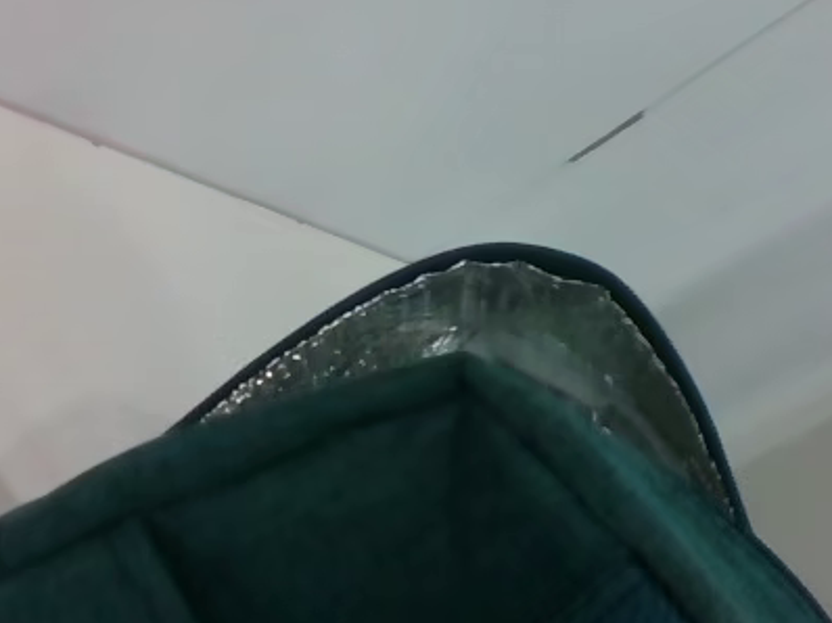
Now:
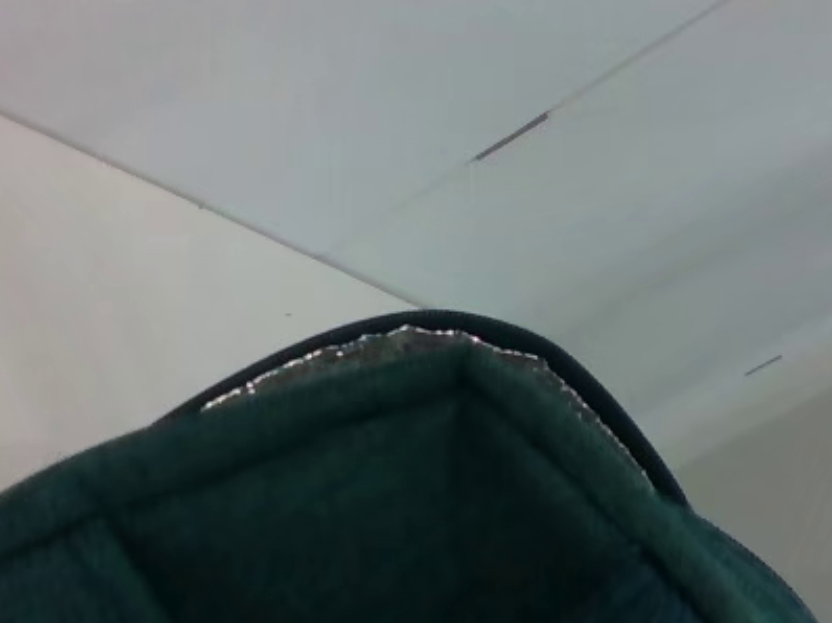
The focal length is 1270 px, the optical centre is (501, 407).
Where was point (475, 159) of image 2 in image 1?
[570, 161]
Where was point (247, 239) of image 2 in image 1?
[346, 249]
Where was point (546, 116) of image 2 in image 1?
[642, 114]
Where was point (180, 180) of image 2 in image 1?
[281, 196]
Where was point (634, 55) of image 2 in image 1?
[732, 50]
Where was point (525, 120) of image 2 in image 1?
[621, 120]
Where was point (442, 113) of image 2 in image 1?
[537, 118]
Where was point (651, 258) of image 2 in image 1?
[749, 246]
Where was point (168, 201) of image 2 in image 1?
[269, 217]
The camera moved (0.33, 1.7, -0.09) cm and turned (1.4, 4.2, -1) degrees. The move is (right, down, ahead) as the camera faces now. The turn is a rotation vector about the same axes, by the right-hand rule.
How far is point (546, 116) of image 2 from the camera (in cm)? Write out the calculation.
Same point in image 1: (642, 114)
Lens distortion: small
With the camera's turn undone = (642, 114) rotated by (-1.4, -4.2, 1) degrees = (553, 150)
Parallax in y = 150 - 116 = 34 px
Pixels from centre = 150 - 407 = -257 px
Depth = (focal length × move down - pixels from centre × move ahead) / parallax = (1270 × 1.7 - (-257) × (-0.09)) / 34 = (2159 - 23.13) / 34 = 2135.87 / 34 = 62.8 cm
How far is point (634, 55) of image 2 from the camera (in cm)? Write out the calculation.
Same point in image 1: (732, 50)
Lens distortion: small
With the camera's turn undone = (732, 50) rotated by (-1.4, -4.2, 1) degrees = (642, 90)
Parallax in y = 90 - 55 = 35 px
Pixels from centre = 90 - 407 = -317 px
Depth = (focal length × move down - pixels from centre × move ahead) / parallax = (1270 × 1.7 - (-317) × (-0.09)) / 35 = (2159 - 28.53) / 35 = 2130.47 / 35 = 60.9 cm
